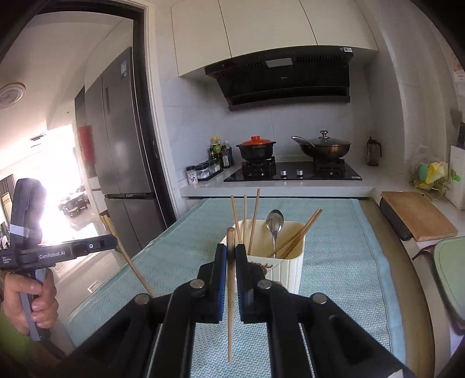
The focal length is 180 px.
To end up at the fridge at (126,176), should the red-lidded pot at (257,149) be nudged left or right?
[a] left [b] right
[a] left
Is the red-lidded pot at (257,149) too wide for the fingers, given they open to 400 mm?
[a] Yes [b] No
[b] No
